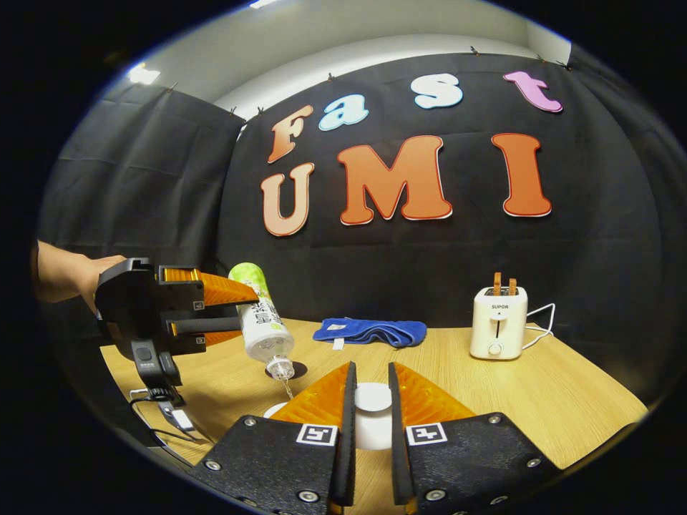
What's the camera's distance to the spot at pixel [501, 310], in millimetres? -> 334 millimetres
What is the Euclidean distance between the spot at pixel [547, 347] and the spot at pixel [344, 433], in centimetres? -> 52.1 centimetres
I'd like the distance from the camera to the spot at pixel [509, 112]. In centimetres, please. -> 39.5 centimetres
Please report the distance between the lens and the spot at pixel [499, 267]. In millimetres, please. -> 487 millimetres
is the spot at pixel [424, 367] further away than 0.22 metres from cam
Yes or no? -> Yes
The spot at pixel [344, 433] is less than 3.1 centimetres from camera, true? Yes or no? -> No
